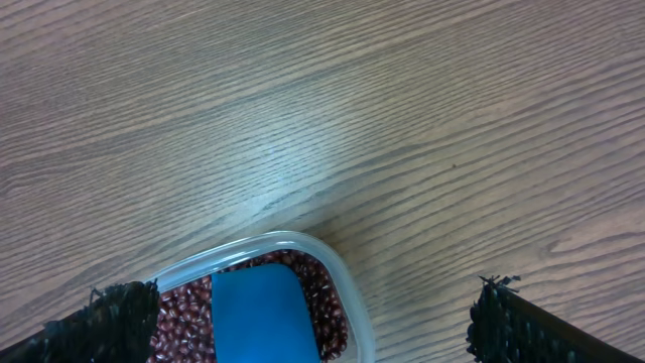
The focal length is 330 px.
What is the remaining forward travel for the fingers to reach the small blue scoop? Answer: ~4.3 cm.
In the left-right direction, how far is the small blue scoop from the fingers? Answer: 2.8 cm left.
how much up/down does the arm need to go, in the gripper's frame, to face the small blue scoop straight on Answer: 6.1 cm down.
